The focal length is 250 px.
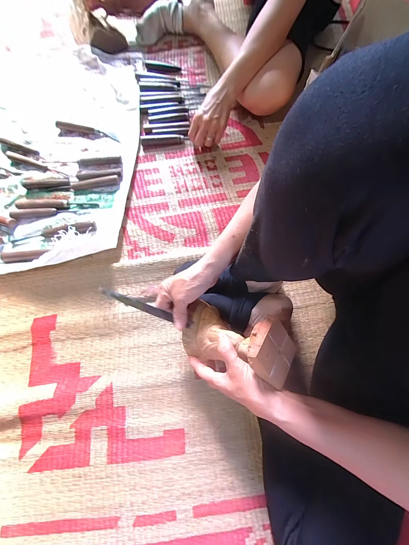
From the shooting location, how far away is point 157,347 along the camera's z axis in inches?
19.89

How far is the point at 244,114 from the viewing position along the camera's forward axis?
2.128 ft

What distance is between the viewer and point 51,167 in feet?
1.939

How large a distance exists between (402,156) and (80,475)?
61.2 centimetres

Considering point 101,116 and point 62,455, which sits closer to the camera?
point 62,455

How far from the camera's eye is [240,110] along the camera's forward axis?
0.644m

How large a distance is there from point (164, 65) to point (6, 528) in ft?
3.498

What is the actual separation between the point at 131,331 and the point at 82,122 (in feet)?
1.762

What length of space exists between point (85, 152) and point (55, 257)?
281mm

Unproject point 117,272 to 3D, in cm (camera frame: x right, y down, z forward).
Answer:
(-18.6, -0.1, 52.8)

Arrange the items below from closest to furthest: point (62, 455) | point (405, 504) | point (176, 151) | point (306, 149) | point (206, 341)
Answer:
point (306, 149) < point (405, 504) < point (206, 341) < point (62, 455) < point (176, 151)

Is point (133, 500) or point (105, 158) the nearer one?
point (133, 500)

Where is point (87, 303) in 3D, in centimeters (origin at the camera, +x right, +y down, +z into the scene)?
(-24.6, 6.6, 52.2)

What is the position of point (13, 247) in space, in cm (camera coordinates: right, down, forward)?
(-41.9, -5.5, 54.3)

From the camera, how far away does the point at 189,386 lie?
48.2cm

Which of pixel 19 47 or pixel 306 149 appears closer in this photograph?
pixel 306 149

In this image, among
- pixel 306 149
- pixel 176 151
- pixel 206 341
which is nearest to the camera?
pixel 306 149

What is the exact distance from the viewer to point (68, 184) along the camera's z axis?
58.7cm

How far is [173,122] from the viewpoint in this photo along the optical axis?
0.632m

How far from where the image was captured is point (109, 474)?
1.448 ft

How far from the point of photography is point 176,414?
1.543ft

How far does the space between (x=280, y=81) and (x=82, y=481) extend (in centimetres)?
88.4

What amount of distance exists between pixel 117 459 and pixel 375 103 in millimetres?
583
